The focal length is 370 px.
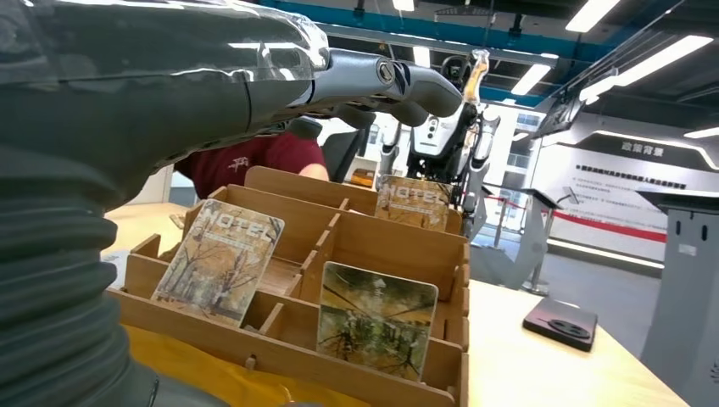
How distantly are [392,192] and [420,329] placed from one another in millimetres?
105

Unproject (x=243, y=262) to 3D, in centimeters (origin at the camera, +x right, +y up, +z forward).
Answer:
(-5.1, -2.7, 16.1)

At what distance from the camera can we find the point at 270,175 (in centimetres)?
25.5

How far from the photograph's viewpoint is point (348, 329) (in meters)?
0.13

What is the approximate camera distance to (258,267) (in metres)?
0.16

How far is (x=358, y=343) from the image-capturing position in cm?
13.4

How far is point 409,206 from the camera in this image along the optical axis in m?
0.22

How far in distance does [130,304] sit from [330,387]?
8.3cm

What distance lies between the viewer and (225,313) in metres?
0.15

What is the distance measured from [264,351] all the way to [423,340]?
0.187 feet

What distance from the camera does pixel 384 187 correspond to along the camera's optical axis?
22.1 cm

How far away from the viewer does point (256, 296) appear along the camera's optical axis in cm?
15.7

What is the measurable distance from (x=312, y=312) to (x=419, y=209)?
3.82 inches

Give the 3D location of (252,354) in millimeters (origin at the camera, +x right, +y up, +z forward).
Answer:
(-39, -56, 133)

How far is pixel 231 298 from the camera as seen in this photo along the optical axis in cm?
15.4

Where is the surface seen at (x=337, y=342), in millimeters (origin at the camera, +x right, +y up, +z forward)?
(-8, -52, 136)
